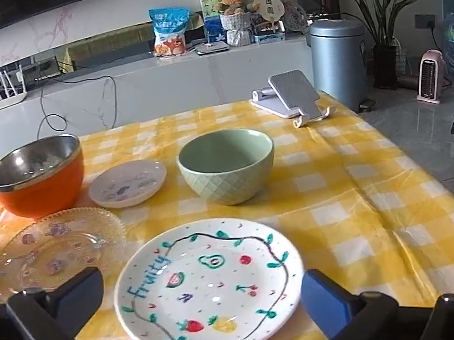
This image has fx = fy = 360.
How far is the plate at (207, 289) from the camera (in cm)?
26.4
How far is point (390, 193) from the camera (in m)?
0.327
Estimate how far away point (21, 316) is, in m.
0.076
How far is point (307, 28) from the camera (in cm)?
141.8
